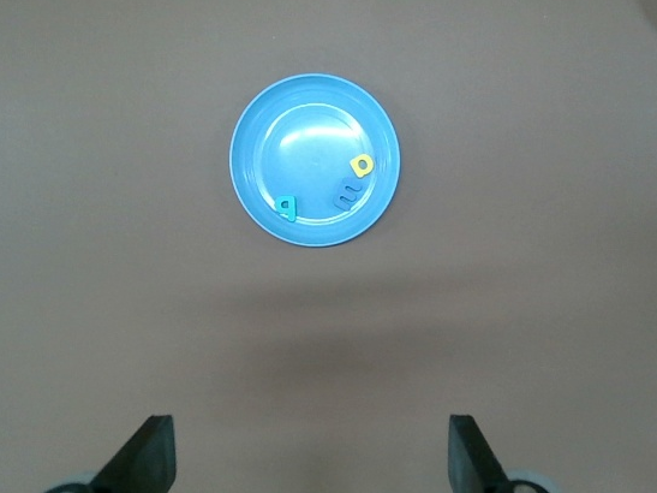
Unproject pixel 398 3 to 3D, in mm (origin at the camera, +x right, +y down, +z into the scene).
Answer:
(81, -281, 534)

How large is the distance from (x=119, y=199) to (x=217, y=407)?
29.3cm

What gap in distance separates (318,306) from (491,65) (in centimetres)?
35.5

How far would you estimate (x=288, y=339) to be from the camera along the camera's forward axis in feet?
1.95

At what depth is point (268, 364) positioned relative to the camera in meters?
0.60

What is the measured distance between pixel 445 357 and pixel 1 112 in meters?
0.62

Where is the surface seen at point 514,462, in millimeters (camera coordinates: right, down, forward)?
(248, 288, 608)

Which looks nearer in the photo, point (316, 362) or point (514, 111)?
point (514, 111)

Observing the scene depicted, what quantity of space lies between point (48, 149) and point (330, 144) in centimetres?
34.4

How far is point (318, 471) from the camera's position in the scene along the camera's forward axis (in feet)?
2.04

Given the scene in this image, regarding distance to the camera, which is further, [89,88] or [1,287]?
[1,287]

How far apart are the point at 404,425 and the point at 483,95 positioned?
1.398ft

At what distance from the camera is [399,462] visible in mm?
615

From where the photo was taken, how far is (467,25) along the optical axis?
534mm

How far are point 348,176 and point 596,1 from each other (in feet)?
1.14

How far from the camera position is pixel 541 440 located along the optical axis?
0.60 m

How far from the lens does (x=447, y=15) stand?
534mm

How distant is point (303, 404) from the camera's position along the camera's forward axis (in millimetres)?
608

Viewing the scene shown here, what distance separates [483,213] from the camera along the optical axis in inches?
22.22

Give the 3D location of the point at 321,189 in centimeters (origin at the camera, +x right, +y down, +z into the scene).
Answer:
(-0.8, -6.8, 56.1)

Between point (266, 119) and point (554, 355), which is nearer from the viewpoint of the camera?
point (266, 119)
